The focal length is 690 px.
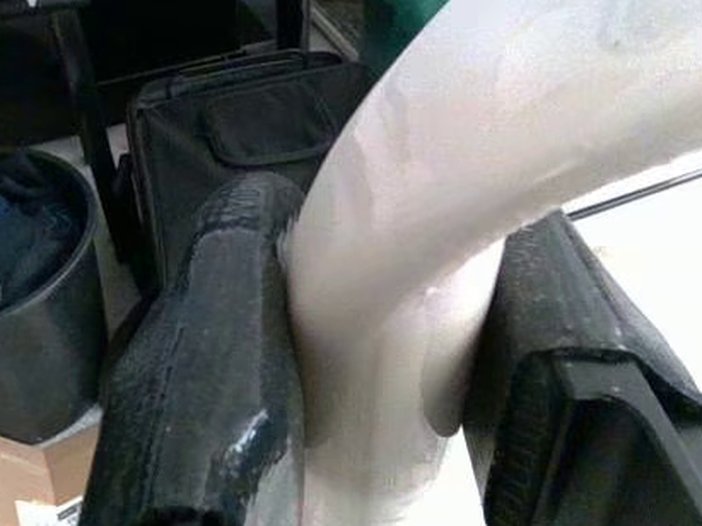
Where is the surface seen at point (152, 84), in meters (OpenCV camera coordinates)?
(-0.279, -0.252, 0.931)

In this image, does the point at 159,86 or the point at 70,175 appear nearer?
the point at 70,175

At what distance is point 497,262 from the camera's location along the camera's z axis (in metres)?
0.066

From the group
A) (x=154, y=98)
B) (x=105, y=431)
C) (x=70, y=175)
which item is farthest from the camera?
(x=154, y=98)

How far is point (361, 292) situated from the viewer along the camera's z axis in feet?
0.204

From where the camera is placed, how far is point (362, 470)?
0.268ft

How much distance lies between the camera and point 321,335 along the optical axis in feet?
0.219

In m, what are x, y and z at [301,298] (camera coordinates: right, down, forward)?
(-0.005, 0.003, 0.067)

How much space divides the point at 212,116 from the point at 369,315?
2.906 feet

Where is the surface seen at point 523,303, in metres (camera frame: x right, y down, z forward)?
(0.016, 0.004, 0.066)

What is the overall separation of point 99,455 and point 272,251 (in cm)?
2.5

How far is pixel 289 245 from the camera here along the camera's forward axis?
7.2 cm

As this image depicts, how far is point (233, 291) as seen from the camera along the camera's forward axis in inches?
2.46

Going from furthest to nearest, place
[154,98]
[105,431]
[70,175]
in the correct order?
[154,98] > [70,175] > [105,431]

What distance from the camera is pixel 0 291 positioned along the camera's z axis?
0.646m

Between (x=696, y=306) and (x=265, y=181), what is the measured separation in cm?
106.8

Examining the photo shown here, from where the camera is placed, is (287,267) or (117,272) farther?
(117,272)

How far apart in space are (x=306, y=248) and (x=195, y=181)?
0.771 meters

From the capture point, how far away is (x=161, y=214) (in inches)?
29.99

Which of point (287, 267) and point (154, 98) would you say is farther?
point (154, 98)

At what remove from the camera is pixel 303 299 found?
6.7cm

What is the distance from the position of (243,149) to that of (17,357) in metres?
0.363
